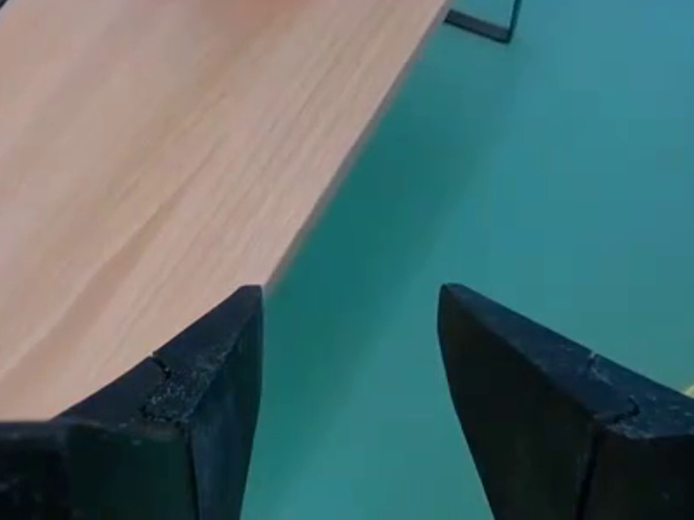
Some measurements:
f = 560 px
If the gripper and the black leg at pixel x=500, y=33 were listed in the camera's left-to-right order, would the black leg at pixel x=500, y=33 come first? no
Is a small rightward camera yaw a good way to centre the black leg at pixel x=500, y=33? yes
